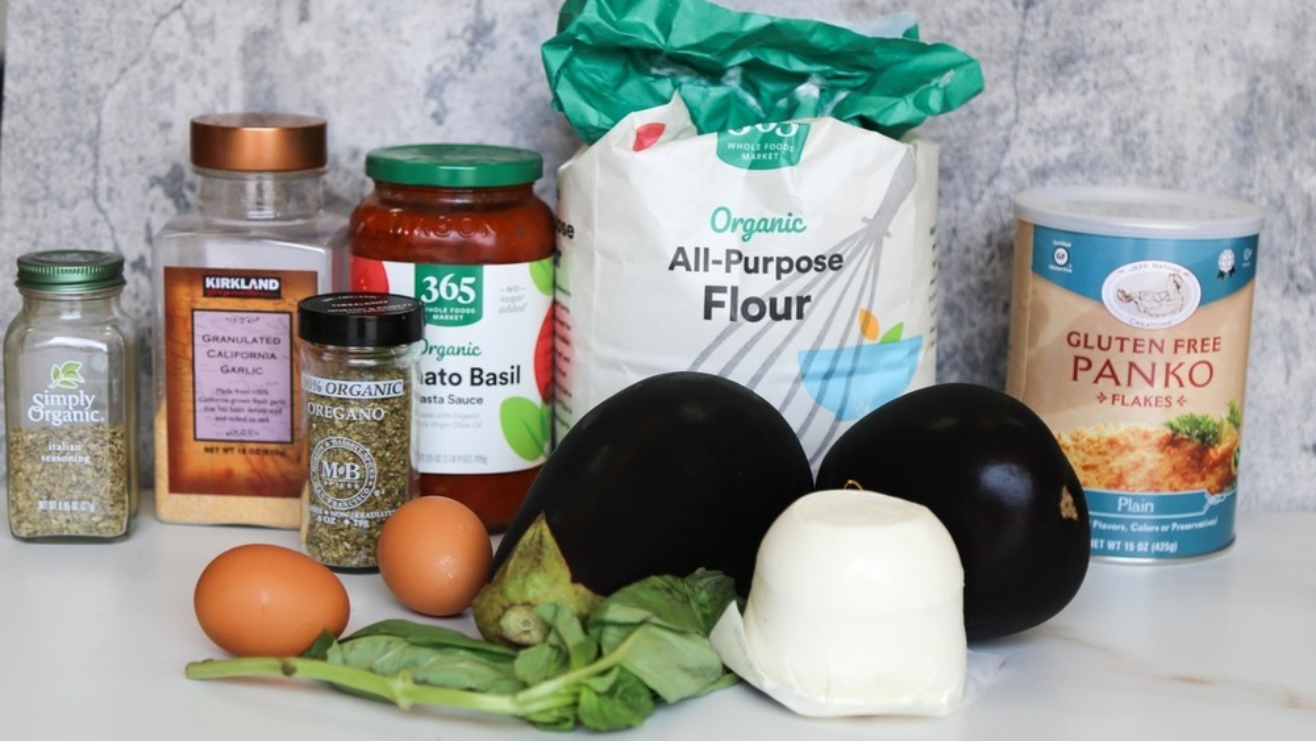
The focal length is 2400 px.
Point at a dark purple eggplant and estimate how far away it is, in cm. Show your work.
Location: (654, 490)
Edge pixels: (475, 606), (788, 427)
Apparent size = √((788 - 475)² + (606 - 427)²) = 361 px
True size ≈ 13.3 cm
Distance from the camera = focal length · true size / apparent size = 2400 · 13.3 / 361 = 88.4 cm
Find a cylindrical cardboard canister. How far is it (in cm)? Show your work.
Location: (1140, 356)
Edge pixels: (1113, 187), (1169, 558)
Apparent size = √((1169 - 1113)² + (558 - 187)²) = 375 px
True size ≈ 15.1 cm
Distance from the camera = focal length · true size / apparent size = 2400 · 15.1 / 375 = 96.6 cm
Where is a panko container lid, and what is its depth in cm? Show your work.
Location: (1138, 212)
Edge pixels: (1015, 204), (1262, 220)
Apparent size = √((1262 - 1015)² + (220 - 204)²) = 248 px
True size ≈ 10.0 cm
Distance from the camera = focal length · true size / apparent size = 2400 · 10.0 / 248 = 96.8 cm
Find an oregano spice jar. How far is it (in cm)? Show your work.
Location: (355, 420)
Edge pixels: (348, 567), (363, 294)
Apparent size = √((363 - 348)² + (567 - 294)²) = 273 px
True size ≈ 10.7 cm
Distance from the camera = focal length · true size / apparent size = 2400 · 10.7 / 273 = 94.1 cm
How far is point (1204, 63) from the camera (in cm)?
103.0
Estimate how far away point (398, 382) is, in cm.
93.5
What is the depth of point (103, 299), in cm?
96.4
